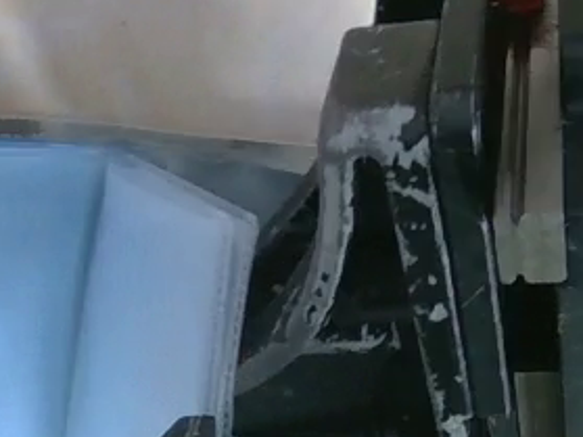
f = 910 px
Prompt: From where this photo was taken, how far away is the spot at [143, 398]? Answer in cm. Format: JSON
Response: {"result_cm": 16.9}

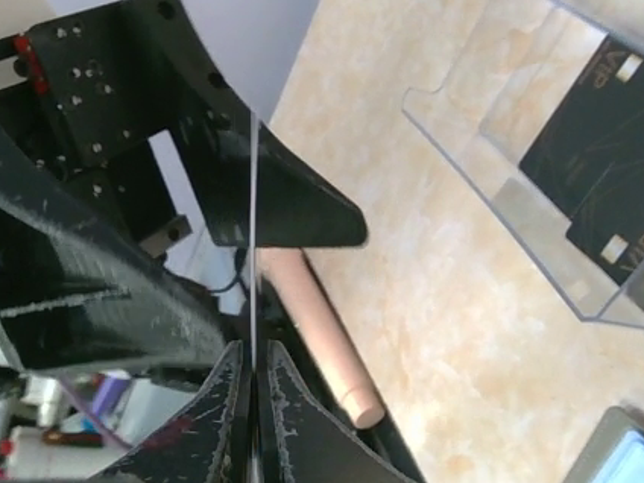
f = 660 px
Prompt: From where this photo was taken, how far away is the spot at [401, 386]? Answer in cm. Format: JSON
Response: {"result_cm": 45.4}

